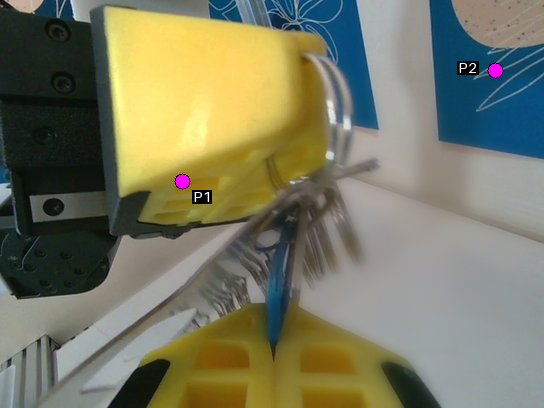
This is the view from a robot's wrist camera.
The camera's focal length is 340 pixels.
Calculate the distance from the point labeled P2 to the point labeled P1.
Roughly 0.495 m.

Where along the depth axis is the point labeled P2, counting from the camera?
0.419 m or so.

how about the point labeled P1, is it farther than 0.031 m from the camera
Yep

